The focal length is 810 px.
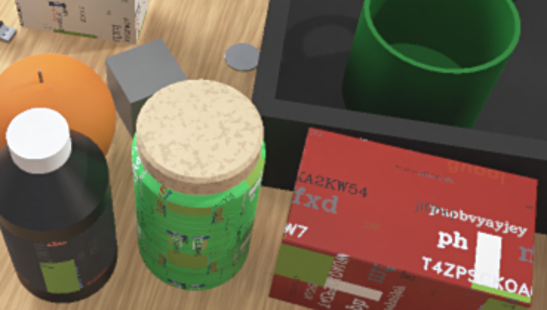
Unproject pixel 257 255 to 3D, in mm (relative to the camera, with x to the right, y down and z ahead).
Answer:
(-10, 61, 500)

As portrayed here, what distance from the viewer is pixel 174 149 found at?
15.29 inches

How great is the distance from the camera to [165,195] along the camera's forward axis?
395mm

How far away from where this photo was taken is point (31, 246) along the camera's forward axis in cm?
40.8

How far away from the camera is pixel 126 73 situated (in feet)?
1.691

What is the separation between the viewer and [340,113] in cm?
47.2

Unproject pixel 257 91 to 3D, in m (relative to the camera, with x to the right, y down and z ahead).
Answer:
(-0.010, -0.037, 0.475)

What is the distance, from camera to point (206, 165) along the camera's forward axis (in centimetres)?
38.5

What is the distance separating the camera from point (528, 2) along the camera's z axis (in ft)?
2.093

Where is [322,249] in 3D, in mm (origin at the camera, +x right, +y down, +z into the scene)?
(24, 48, 425)

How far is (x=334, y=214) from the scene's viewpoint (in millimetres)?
437

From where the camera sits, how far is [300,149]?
0.488m
